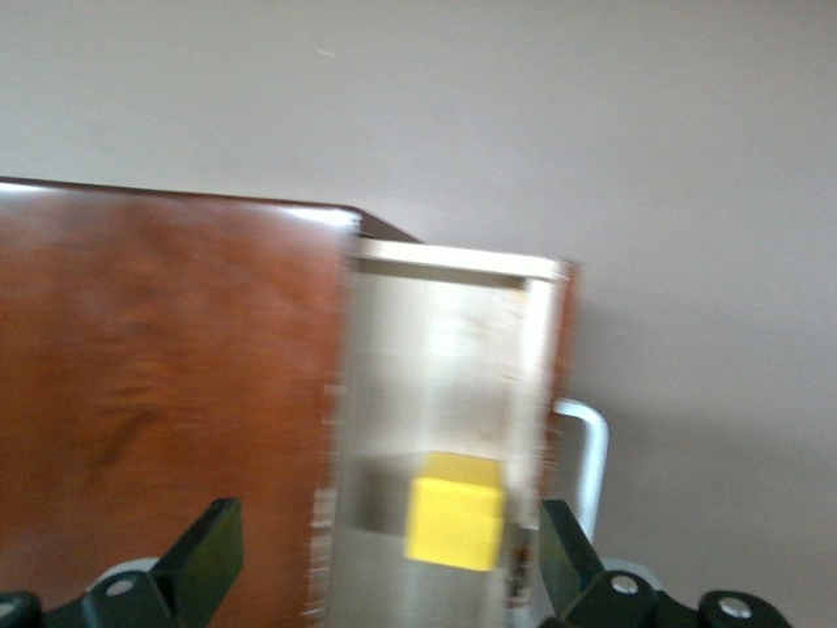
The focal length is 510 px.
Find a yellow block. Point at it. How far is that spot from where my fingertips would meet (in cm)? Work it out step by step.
Where the fingertips would meet: at (390, 511), depth ~ 16.4 cm
Yellow block: at (454, 517), depth ~ 27.1 cm
Ahead = object depth - fingertip depth = 27.1 - 16.4 = 10.7 cm
Right of the fingertips ~ 2.7 cm
Down from the fingertips ~ 4.4 cm
Total distance = sqrt(ahead**2 + right**2 + down**2) = sqrt(10.7**2 + 2.7**2 + 4.4**2) = 11.9 cm
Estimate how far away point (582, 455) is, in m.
0.438
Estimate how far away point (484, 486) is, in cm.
27.2
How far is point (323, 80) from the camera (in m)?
0.447
